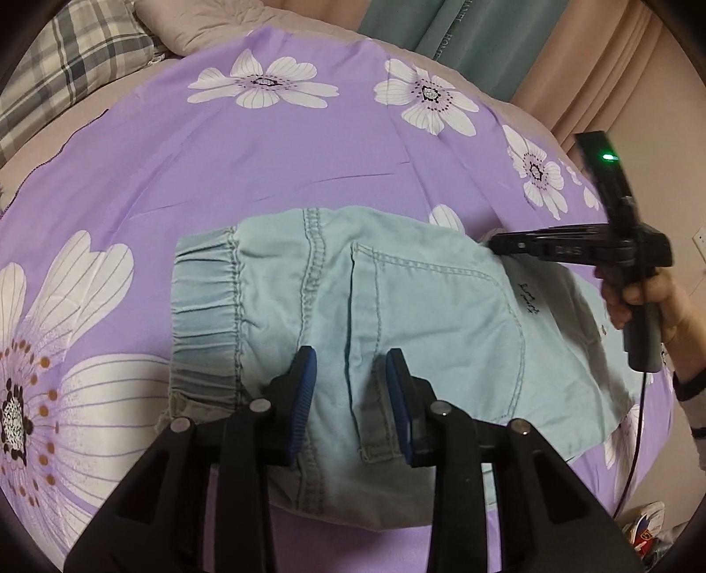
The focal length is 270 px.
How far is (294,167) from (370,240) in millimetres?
103

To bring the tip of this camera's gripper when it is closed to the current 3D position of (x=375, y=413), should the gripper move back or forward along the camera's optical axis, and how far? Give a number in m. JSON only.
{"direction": "back", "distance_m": 0.023}

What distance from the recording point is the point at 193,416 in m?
0.084

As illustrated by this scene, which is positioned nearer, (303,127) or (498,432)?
(498,432)

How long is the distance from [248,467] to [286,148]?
231 millimetres

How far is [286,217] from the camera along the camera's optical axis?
0.433 ft

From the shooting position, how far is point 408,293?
0.457 ft

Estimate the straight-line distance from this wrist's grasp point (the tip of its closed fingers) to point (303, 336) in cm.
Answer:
3.0

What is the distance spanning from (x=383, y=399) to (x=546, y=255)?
14.5 centimetres

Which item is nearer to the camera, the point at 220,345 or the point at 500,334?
the point at 220,345

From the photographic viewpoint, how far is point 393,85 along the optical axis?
38.8cm

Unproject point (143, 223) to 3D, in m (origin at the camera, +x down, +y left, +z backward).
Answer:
(-0.038, 0.124, -0.120)

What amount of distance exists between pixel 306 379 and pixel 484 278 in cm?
13.0

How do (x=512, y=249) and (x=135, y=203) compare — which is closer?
(x=135, y=203)

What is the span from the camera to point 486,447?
0.064 meters

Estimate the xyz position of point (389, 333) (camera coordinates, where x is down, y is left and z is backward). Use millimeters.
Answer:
(21, -17, -127)

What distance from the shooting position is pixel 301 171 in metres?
0.196

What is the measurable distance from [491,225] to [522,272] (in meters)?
0.071

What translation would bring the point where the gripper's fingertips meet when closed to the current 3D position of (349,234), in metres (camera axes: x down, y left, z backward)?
(-0.063, 0.003, -0.010)

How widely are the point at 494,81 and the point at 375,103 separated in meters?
0.982

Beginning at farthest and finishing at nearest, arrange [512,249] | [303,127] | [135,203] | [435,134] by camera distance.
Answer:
1. [435,134]
2. [303,127]
3. [512,249]
4. [135,203]

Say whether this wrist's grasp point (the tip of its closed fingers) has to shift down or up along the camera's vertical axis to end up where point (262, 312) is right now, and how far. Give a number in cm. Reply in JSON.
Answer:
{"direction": "up", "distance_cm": 2.4}

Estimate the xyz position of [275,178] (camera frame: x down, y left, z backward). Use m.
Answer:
(-0.080, 0.058, -0.181)

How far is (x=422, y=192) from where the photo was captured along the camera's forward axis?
0.239 m

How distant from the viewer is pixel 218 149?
18.0cm

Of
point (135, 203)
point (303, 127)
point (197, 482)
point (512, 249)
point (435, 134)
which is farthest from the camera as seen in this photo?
point (435, 134)

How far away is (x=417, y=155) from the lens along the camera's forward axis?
11.44 inches
